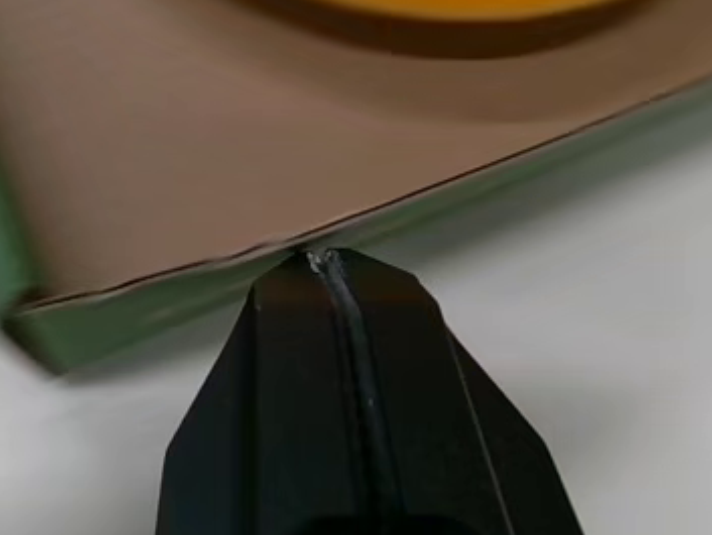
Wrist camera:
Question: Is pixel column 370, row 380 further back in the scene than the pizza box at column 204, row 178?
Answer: No.

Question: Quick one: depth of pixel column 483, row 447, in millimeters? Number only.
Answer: 67

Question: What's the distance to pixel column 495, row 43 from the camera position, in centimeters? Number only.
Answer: 16.8

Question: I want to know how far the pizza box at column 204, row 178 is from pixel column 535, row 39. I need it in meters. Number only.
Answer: 0.078

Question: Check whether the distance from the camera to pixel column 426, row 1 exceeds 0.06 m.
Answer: Yes.

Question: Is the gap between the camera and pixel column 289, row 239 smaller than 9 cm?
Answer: No.

